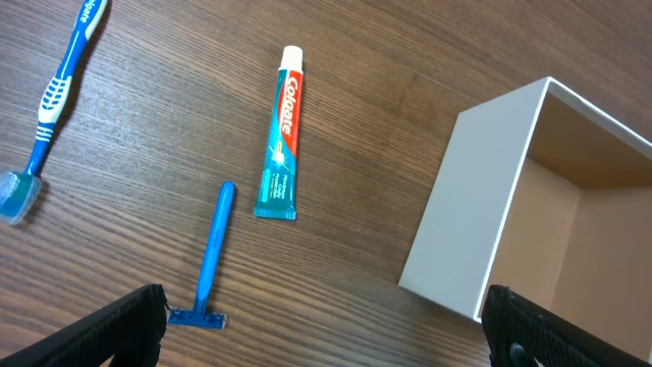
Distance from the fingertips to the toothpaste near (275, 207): 18 cm.
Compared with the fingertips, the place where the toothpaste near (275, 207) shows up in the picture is higher.
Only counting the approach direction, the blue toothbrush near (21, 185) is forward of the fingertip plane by 13 cm.
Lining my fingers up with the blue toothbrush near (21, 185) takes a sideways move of 20 cm to the left.
